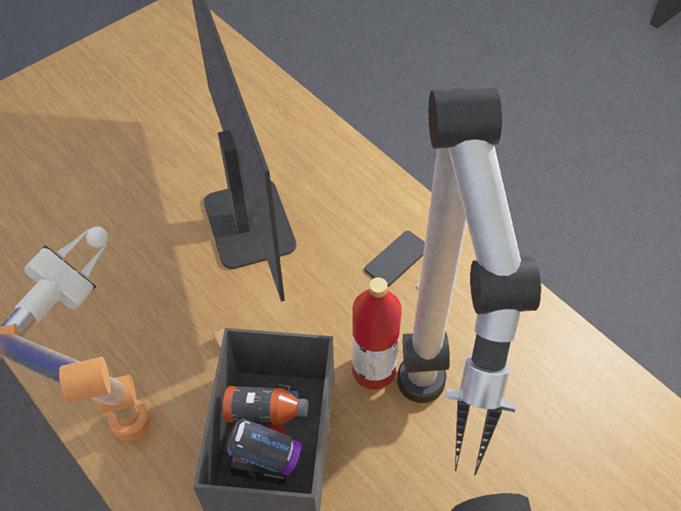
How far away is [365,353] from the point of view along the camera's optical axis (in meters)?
1.525

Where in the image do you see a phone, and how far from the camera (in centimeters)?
[397, 258], 180.6 centimeters

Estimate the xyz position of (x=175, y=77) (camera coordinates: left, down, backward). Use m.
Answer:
(0.427, -0.462, -2.150)

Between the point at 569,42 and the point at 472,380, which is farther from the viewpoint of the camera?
the point at 569,42

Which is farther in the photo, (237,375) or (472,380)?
(237,375)

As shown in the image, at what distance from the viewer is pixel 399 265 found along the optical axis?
179.6 centimetres

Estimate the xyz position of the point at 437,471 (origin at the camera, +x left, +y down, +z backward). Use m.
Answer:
(-0.181, 0.401, -1.540)

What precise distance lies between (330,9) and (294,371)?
2.197 metres

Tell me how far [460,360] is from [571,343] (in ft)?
0.766

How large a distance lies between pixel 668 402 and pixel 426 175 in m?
1.460

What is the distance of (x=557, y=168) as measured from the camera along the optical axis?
2.934 metres

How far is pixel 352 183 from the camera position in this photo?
193.9 cm

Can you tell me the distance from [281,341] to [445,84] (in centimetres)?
190.6

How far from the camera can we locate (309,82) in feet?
10.478

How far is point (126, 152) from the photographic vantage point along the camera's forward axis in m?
2.001

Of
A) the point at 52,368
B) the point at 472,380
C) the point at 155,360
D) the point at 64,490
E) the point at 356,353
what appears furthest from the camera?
the point at 64,490

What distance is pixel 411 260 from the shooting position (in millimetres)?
1803

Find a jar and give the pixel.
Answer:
[263, 447]

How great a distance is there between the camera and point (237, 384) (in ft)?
5.386
